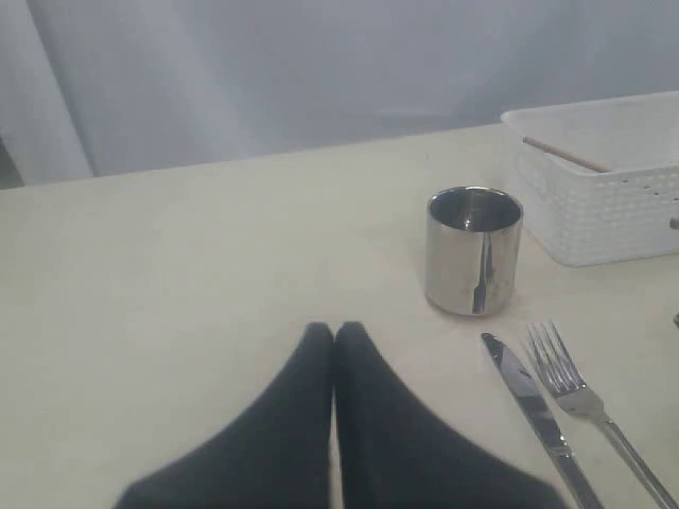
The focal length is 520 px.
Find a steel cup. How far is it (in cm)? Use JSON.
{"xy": [474, 249], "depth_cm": 36.1}
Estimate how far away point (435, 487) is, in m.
0.06
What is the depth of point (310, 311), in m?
0.42
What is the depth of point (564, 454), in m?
0.30
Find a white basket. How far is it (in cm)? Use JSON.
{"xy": [615, 202], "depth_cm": 39.6}
